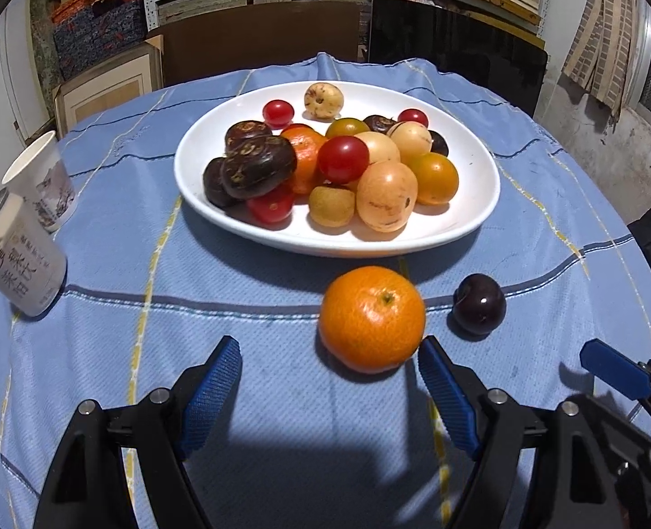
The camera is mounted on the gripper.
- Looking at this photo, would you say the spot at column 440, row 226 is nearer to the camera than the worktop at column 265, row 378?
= No.
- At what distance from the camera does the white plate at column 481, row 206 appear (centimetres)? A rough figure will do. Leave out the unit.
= 16
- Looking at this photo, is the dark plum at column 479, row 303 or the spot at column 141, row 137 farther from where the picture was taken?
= spot at column 141, row 137
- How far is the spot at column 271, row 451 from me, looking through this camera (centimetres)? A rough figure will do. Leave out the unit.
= 10
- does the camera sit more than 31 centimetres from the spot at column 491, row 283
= No.
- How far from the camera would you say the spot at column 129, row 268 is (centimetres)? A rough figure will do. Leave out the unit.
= 15
